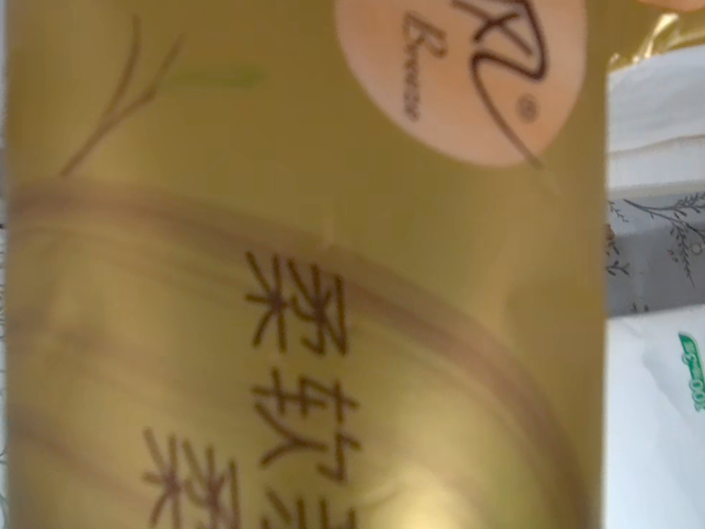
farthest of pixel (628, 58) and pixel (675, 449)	Pixel (675, 449)
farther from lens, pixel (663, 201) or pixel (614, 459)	Pixel (663, 201)
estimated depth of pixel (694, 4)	0.119 meters
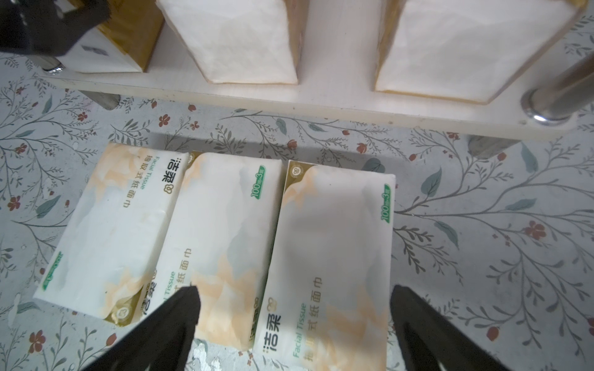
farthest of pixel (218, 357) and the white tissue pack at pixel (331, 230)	Pixel (218, 357)
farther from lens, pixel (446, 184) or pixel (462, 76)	Pixel (446, 184)
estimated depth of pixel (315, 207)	0.159 meters
